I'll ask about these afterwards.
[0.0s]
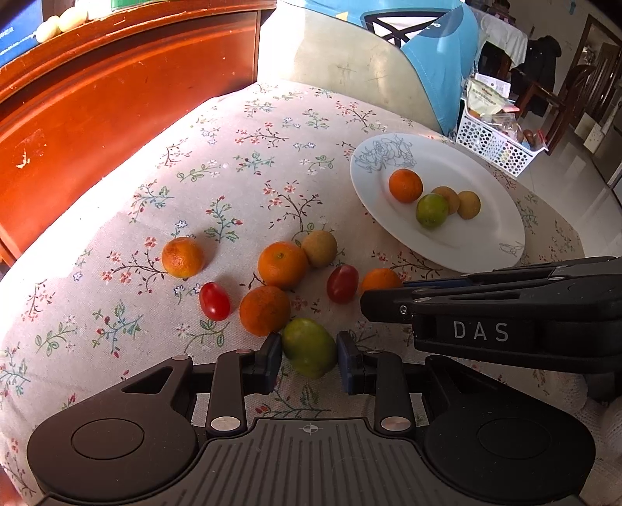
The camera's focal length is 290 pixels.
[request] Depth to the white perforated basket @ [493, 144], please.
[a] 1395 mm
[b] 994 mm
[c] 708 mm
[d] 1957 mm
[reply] b
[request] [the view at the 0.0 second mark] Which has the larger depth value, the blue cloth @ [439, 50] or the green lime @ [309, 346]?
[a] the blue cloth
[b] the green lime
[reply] a
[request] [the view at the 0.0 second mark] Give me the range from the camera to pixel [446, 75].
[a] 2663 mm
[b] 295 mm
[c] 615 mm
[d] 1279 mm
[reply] b
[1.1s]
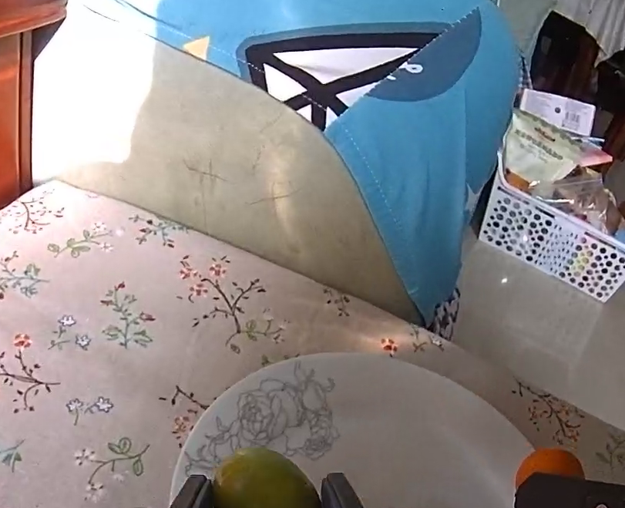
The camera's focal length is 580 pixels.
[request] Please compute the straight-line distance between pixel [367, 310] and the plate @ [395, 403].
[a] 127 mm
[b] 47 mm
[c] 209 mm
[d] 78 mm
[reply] d
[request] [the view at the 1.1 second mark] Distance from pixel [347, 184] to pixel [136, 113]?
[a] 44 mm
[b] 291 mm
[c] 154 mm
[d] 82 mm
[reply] c
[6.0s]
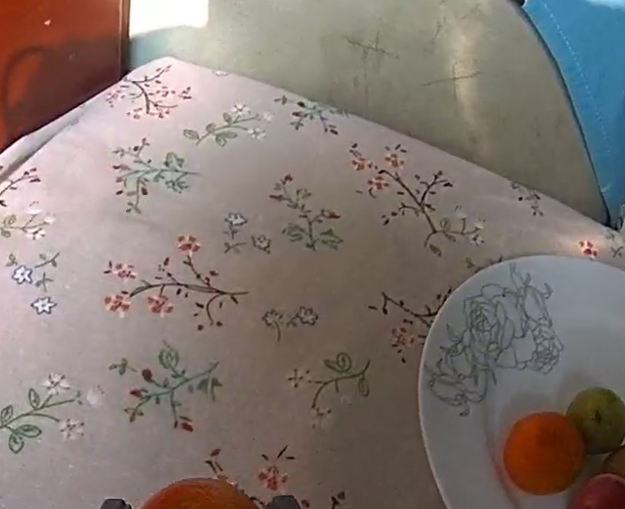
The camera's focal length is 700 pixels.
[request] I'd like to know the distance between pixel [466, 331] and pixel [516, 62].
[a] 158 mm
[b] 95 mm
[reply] a
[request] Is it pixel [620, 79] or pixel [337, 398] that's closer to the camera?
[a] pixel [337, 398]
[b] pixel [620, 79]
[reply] a
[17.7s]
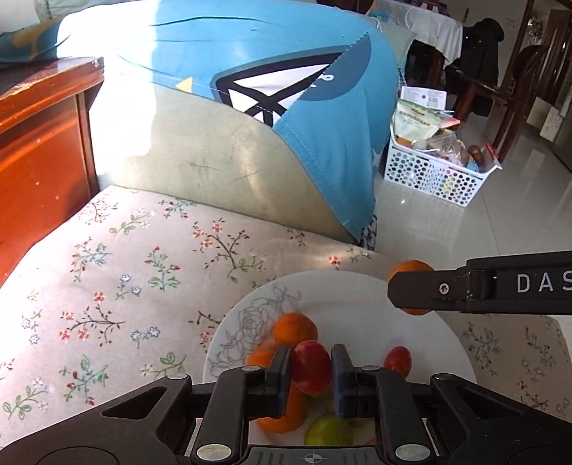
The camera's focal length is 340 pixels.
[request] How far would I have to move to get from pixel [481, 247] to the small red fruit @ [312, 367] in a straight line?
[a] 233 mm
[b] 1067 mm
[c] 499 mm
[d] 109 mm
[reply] b
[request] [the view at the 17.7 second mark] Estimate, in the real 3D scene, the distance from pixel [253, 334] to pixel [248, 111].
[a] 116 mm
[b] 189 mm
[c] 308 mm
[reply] b
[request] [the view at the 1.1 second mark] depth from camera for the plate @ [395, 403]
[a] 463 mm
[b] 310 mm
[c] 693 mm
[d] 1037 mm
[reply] b
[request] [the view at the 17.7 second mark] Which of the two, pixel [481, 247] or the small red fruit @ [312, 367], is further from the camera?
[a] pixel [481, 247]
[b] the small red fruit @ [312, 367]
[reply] a
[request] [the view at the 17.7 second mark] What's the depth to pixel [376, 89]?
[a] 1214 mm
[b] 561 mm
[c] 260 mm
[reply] c
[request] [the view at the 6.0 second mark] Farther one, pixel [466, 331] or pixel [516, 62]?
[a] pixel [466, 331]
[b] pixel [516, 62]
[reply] b
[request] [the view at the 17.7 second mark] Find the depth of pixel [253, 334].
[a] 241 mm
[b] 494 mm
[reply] a
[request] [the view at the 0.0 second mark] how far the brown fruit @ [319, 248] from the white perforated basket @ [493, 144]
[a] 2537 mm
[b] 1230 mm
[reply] b
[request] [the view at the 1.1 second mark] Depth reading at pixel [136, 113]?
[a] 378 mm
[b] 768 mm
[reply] a
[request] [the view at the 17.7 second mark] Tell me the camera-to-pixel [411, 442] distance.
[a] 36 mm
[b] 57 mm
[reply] b
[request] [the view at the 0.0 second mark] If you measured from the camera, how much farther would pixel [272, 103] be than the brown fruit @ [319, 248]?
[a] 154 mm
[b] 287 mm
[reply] a
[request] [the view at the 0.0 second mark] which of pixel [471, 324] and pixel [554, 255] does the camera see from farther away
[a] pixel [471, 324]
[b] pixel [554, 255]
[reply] b
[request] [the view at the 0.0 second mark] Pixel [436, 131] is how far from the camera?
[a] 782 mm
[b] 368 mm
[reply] b
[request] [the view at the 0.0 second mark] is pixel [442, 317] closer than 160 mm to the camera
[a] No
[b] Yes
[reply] b
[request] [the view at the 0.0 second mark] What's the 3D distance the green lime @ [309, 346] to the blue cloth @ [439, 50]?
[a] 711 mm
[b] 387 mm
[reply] b
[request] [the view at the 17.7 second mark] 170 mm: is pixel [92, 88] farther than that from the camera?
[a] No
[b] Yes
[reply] b
